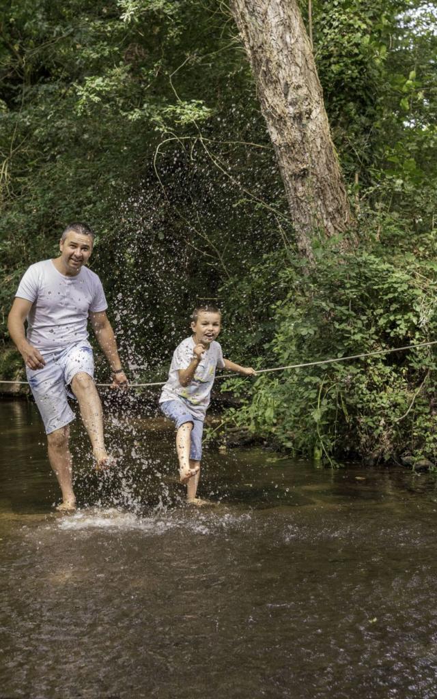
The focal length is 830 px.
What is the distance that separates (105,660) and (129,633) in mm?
287

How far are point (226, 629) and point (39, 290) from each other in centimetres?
299

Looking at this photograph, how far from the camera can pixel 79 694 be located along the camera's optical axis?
2.96 metres

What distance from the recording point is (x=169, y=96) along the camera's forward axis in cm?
1291

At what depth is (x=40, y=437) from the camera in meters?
10.2

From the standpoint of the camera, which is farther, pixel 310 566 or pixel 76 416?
pixel 76 416

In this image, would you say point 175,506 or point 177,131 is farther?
point 177,131

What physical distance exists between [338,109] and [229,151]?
1.95 metres

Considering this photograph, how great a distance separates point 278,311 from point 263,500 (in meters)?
2.69

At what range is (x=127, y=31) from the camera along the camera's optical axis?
12.9m

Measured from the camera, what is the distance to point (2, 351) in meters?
17.8

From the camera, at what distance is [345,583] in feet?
13.6

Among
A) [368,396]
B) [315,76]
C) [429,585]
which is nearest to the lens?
[429,585]

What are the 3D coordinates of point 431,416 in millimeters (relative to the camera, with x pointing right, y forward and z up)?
(1837, 7148, -579)

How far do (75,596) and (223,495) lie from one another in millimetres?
2606

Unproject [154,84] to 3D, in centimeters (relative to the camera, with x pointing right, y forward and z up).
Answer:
(-99, 1281, 408)

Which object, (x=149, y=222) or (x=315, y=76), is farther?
(x=149, y=222)

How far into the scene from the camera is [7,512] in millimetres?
5973

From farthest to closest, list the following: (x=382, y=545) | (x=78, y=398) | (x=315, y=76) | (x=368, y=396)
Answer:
(x=315, y=76)
(x=368, y=396)
(x=78, y=398)
(x=382, y=545)

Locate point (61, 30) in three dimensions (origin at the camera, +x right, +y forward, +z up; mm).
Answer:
(-2542, 13469, 5178)

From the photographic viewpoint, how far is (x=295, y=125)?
875 cm

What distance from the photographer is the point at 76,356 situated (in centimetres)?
580

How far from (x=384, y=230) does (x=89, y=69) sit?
8.08 m
